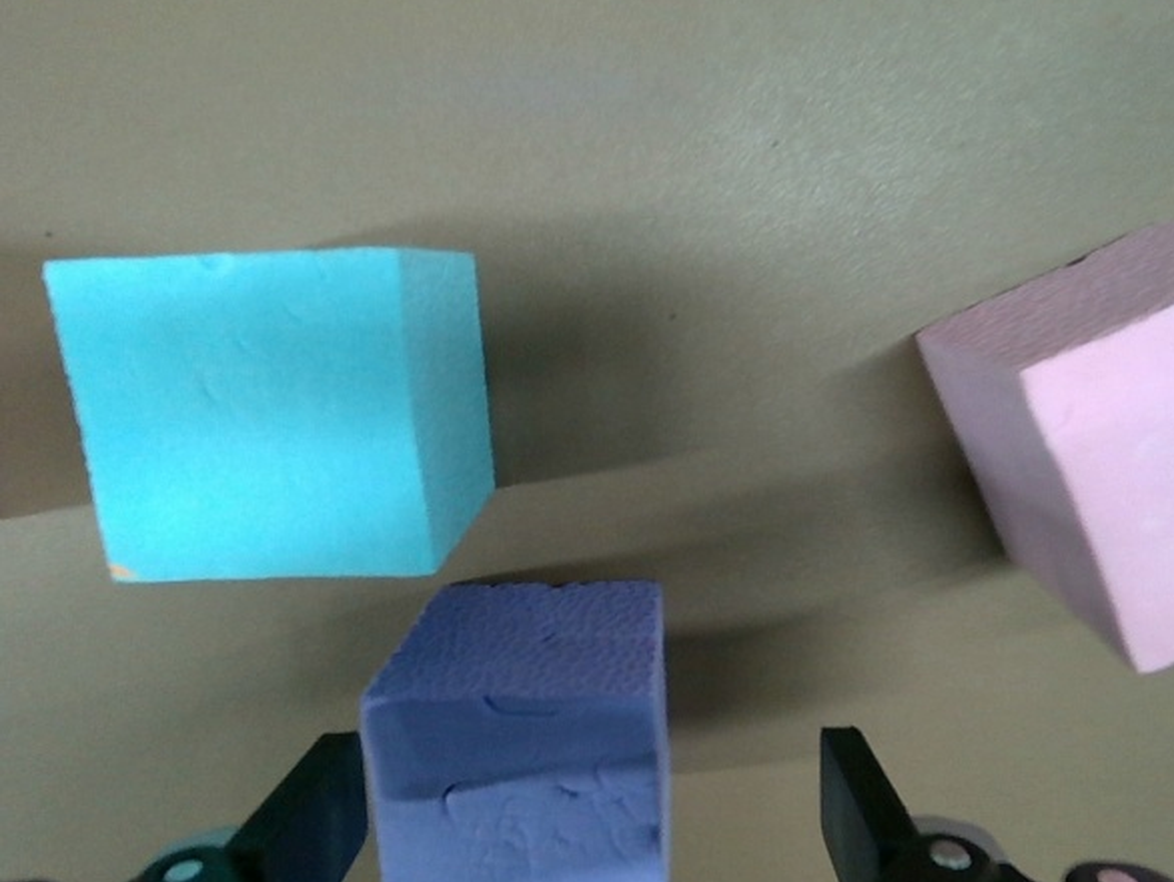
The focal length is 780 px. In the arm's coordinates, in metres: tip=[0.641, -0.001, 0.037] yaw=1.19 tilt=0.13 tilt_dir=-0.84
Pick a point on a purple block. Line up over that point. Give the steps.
Purple block: at (513, 724)
Spot straight below the gripper: (594, 738)
Offset right in the picture ≈ -0.013 m
Offset up in the picture ≈ 0.012 m
Picture right, in the arm's axes = (cos(yaw), sin(yaw)) = (cos(1.19), sin(1.19)) = (0.372, 0.928)
Picture up, in the arm's axes = (-sin(yaw), cos(yaw)) = (-0.928, 0.372)
Move = offset right × picture right + offset up × picture up = -0.013 × (0.372, 0.928) + 0.012 × (-0.928, 0.372) = (-0.016, -0.008) m
New position = tip + move = (0.641, -0.001) + (-0.016, -0.008) = (0.625, -0.009) m
Distance to move = √((-0.016)² + (-0.008)²) = 0.018 m
Already lined up (within 0.02 m)? 0.018 < 0.02, so yes
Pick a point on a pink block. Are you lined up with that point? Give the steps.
Pink block: at (1110, 391)
Spot straight below the gripper: (594, 738)
Offset right in the picture ≈ 0.088 m
Offset up in the picture ≈ 0.076 m
Picture right, in the arm's axes = (cos(yaw), sin(yaw)) = (cos(1.19), sin(1.19)) = (0.372, 0.928)
Picture up, in the arm's axes = (-sin(yaw), cos(yaw)) = (-0.928, 0.372)
Move = offset right × picture right + offset up × picture up = 0.088 × (0.372, 0.928) + 0.076 × (-0.928, 0.372) = (-0.038, 0.110) m
New position = tip + move = (0.641, -0.001) + (-0.038, 0.110) = (0.603, 0.109) m
Distance to move = √((-0.038)² + 0.110²) = 0.116 m
Lined up (within 0.02 m)? 0.116 ≥ 0.02, so no
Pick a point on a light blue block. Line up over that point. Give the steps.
Light blue block: at (283, 413)
Spot straight below the gripper: (594, 738)
Offset right in the picture ≈ -0.050 m
Offset up in the picture ≈ 0.073 m
Picture right, in the arm's axes = (cos(yaw), sin(yaw)) = (cos(1.19), sin(1.19)) = (0.372, 0.928)
Picture up, in the arm's axes = (-sin(yaw), cos(yaw)) = (-0.928, 0.372)
Move = offset right × picture right + offset up × picture up = -0.050 × (0.372, 0.928) + 0.073 × (-0.928, 0.372) = (-0.086, -0.019) m
New position = tip + move = (0.641, -0.001) + (-0.086, -0.019) = (0.555, -0.020) m
Distance to move = √((-0.086)² + (-0.019)²) = 0.088 m
Already lined up (within 0.02 m)? 0.088 ≥ 0.02, so no
